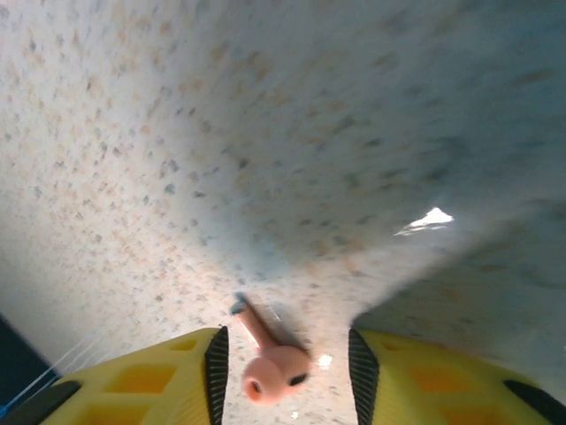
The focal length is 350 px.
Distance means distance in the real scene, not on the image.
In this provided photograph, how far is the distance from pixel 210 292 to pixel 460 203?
90 mm

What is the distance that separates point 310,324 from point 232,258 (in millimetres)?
30

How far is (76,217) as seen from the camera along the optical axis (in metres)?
0.150

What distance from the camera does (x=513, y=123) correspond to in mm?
47

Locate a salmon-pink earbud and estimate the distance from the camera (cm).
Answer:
(272, 367), 9.9 cm

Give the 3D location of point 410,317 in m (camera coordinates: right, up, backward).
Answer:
(0.028, -0.023, -0.077)

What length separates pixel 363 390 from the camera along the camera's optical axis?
3.17 inches

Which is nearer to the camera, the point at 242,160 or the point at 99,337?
the point at 242,160

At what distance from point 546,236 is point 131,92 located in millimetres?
91

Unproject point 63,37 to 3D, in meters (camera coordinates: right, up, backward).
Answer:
(-0.056, 0.045, -0.087)

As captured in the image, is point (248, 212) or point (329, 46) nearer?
point (329, 46)

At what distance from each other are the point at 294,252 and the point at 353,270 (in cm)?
1.6

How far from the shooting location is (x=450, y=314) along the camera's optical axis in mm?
71

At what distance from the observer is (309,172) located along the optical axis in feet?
0.229

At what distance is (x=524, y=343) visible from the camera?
0.214 ft

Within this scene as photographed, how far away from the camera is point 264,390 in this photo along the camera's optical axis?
96mm

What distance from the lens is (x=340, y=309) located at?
8.9 centimetres

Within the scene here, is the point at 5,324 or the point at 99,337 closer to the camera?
the point at 99,337
